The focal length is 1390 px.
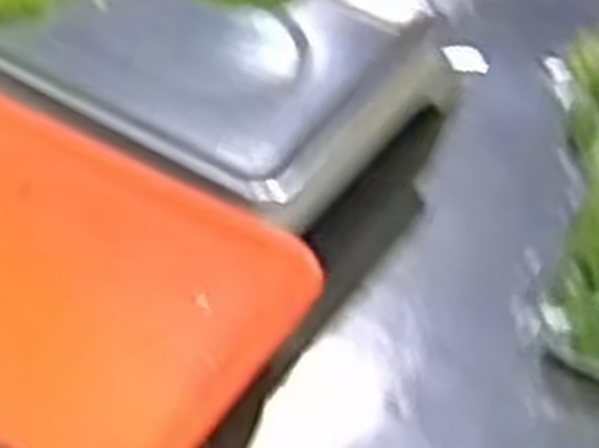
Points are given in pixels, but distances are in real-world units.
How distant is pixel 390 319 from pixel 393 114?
0.134 m

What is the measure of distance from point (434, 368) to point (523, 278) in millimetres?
80

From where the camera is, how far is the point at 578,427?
85.3cm

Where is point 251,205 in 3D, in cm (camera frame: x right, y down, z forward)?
(-2.9, -1.1, 83.3)

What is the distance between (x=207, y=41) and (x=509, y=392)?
11.81 inches

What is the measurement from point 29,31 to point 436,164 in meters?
0.299

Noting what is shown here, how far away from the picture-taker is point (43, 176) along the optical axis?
0.821 m

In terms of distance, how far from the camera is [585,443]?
838mm

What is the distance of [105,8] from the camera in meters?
0.931

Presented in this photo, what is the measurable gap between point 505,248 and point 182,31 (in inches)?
10.10

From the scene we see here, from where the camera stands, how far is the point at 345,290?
0.898 m

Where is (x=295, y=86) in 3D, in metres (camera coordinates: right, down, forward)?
(-0.003, -0.089, 0.897)

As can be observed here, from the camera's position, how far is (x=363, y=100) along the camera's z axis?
2.915 feet

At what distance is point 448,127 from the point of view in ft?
3.337

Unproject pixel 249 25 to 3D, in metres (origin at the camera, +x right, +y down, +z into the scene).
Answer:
(-0.034, -0.134, 0.935)

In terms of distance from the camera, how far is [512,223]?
0.929 meters

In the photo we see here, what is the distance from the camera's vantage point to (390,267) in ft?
3.093
